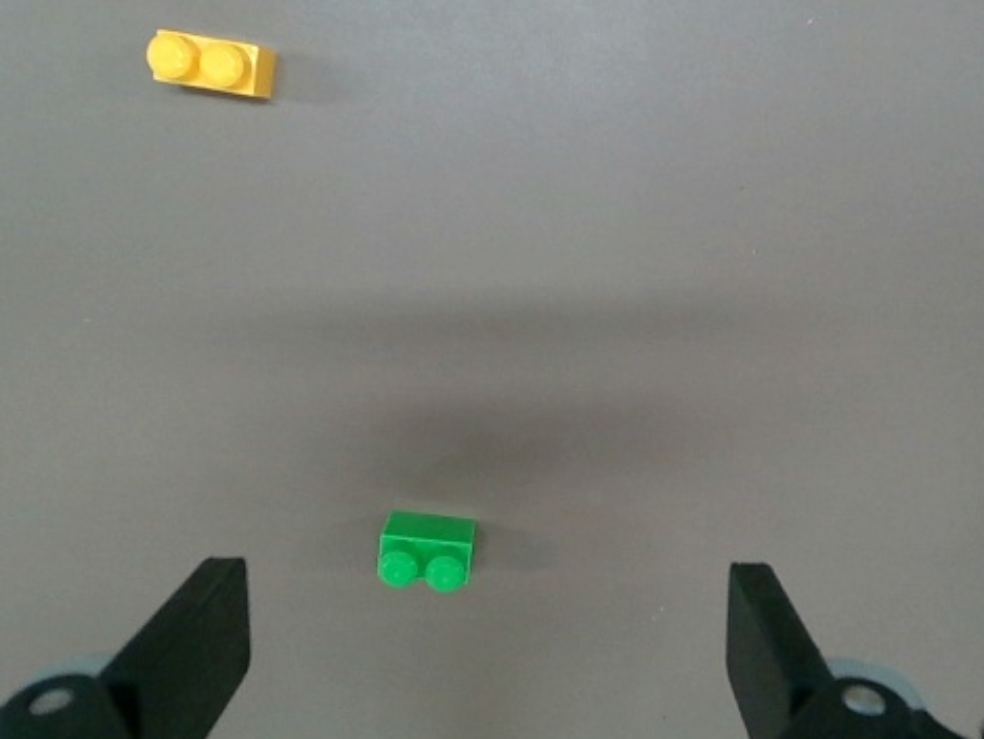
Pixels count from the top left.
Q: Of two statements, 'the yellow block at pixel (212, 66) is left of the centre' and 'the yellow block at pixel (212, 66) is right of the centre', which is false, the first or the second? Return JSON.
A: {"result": "the second"}
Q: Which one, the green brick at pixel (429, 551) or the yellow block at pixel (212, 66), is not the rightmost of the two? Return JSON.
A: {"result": "the yellow block"}
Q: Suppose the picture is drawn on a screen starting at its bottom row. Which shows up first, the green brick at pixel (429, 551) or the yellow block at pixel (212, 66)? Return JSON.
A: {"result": "the green brick"}
